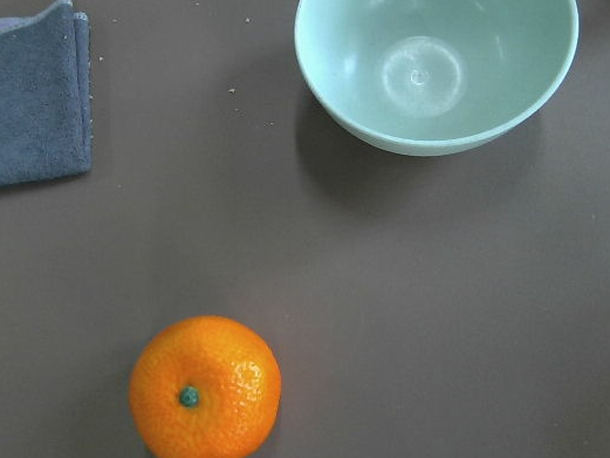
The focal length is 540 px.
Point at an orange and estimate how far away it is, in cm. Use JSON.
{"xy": [204, 394], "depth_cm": 23.8}
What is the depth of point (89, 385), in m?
0.305
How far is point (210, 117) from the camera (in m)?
0.340
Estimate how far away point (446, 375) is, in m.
0.273
